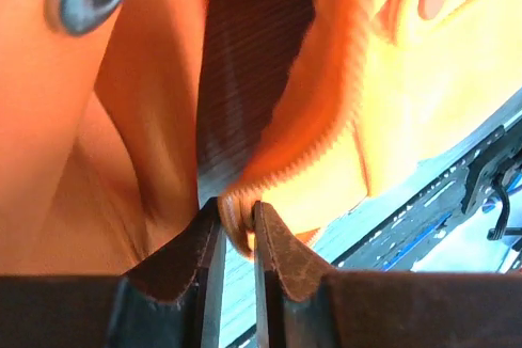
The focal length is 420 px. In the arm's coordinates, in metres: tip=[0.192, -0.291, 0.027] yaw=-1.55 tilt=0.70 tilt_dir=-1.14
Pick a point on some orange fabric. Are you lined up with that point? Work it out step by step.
Orange fabric: pixel (49, 141)
Where the gripper would land if lowered vertically: (213, 185)
Offset right in the image: about -0.054 m
Offset up in the image: about 0.051 m
Image right, in the arm's axes = (cos(yaw), sin(yaw)) = (cos(-1.55), sin(-1.55)) = (0.021, -1.000)
Image up, in the arm's axes = (-sin(yaw), cos(yaw)) = (1.000, 0.021)
Move = offset right * image right + offset up * image up = -0.054 * (0.021, -1.000) + 0.051 * (1.000, 0.021) = (0.050, 0.055) m
New position = tip + move = (0.192, -0.291) + (0.050, 0.055) = (0.242, -0.236) m
Distance to move = sqrt(0.050^2 + 0.055^2) = 0.074 m
Lined up (within 0.02 m)? 0.074 >= 0.02, so no
